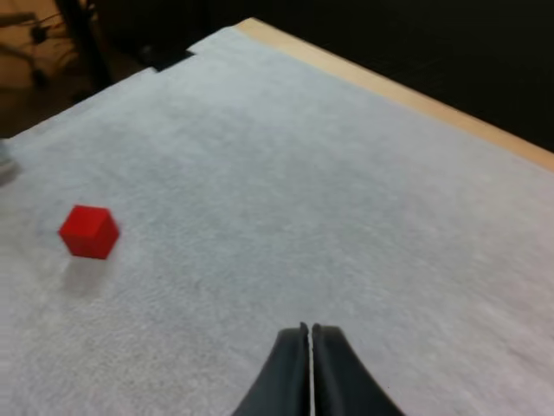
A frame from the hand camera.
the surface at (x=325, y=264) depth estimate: 53.3 centimeters
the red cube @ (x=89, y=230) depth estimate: 53.3 centimeters
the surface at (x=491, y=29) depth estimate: 90.7 centimeters
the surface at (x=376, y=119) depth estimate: 69.0 centimeters
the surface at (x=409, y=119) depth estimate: 68.6 centimeters
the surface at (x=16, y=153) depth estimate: 68.3 centimeters
